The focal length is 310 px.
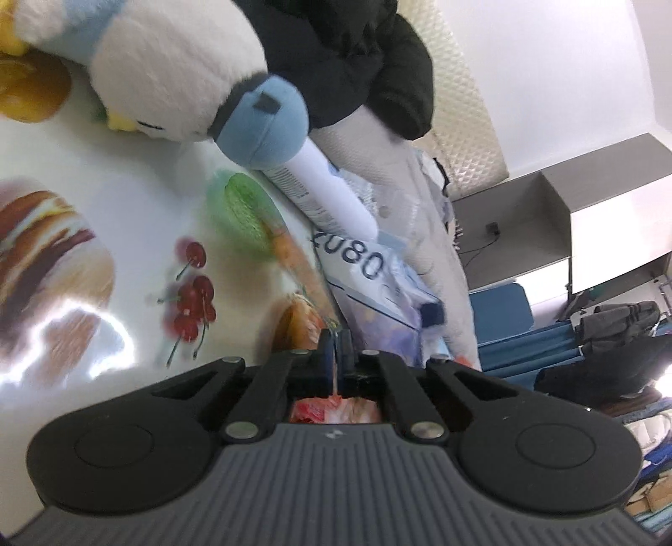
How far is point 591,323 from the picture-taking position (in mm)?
1203

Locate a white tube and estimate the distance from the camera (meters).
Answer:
(332, 189), 0.326 meters

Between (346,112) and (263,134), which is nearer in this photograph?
(263,134)

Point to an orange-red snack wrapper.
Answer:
[332, 410]

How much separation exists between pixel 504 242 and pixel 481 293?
17.56 inches

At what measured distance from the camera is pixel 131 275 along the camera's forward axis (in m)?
0.157

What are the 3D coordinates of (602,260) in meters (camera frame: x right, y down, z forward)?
(1.785, -0.027, 1.533)

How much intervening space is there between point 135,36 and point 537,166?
90.41 inches

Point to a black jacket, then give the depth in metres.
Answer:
(357,55), 0.443 metres

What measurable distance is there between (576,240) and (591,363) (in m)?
0.799

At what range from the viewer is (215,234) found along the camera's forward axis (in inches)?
9.04

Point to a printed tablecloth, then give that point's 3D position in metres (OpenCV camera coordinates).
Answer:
(126, 202), at (-0.132, -0.039, 0.165)

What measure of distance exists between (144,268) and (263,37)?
281 mm

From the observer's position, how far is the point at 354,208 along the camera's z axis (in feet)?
1.161

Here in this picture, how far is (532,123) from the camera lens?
157.2 cm

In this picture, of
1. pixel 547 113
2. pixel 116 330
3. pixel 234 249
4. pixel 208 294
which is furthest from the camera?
pixel 547 113

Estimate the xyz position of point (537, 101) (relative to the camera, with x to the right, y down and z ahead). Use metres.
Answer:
(1.266, -1.018, 1.466)

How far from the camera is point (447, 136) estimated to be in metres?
1.658

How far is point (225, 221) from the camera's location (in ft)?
0.797

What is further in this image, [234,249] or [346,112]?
[346,112]

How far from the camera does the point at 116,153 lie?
0.163 meters
